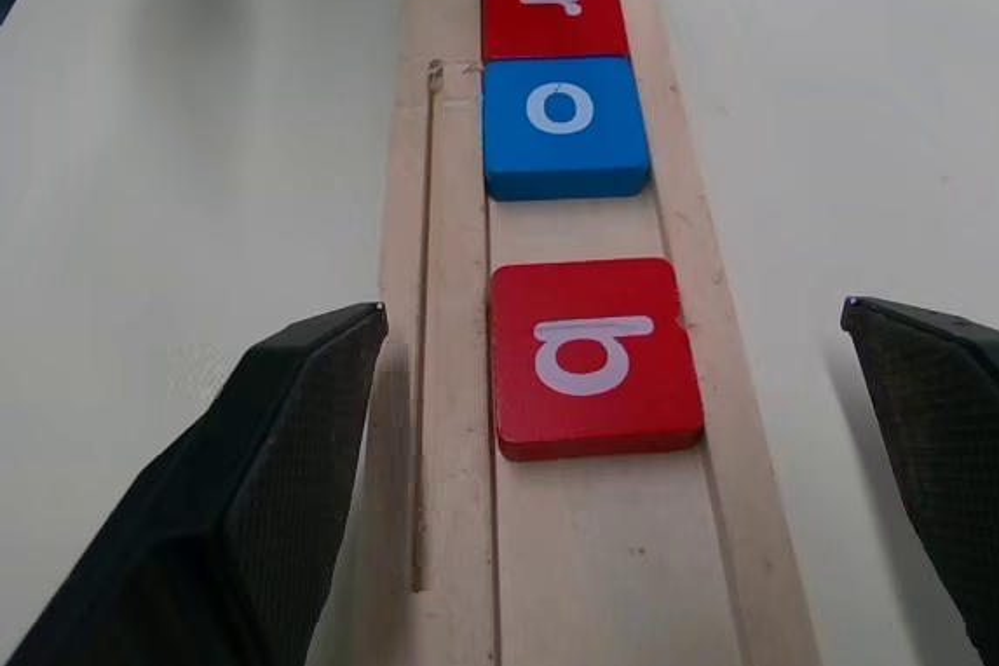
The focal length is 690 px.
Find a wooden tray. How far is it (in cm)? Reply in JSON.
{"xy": [576, 541], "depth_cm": 10.2}
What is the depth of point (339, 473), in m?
0.081
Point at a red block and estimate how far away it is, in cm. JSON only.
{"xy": [593, 354], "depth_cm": 11.1}
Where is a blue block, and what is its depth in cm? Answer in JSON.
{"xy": [562, 126], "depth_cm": 13.7}
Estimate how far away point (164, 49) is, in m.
0.163
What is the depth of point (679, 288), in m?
0.124
